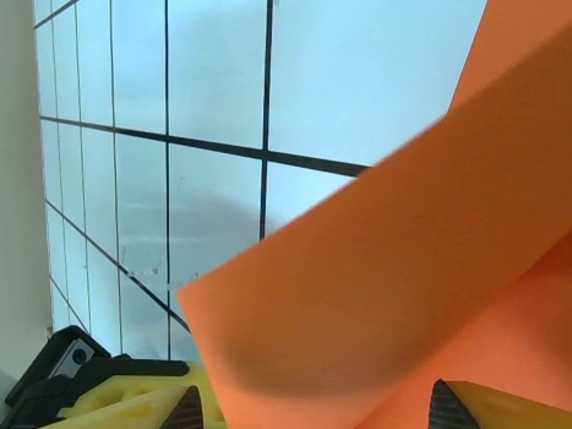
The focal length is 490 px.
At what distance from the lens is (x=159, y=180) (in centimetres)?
28.3

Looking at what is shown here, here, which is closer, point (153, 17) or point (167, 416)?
point (167, 416)

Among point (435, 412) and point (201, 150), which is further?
point (201, 150)

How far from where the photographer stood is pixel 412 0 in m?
0.12

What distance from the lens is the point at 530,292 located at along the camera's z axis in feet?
0.34

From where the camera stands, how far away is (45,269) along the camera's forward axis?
0.66m

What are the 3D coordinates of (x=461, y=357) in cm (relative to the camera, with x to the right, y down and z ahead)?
(4.4, 3.6, 11.8)

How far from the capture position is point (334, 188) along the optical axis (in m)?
0.15

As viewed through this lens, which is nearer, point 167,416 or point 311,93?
point 167,416

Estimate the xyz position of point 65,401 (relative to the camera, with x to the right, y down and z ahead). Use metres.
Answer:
(-0.069, 0.059, 0.152)

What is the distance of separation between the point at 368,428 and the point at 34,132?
0.61 meters

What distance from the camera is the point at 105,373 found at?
15.9cm

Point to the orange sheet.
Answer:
(466, 239)

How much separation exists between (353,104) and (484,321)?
2.85 inches

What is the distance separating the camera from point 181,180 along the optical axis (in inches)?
10.08

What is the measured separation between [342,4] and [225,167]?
92mm

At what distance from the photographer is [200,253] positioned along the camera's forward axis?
0.24 meters

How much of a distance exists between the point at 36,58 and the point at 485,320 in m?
0.64
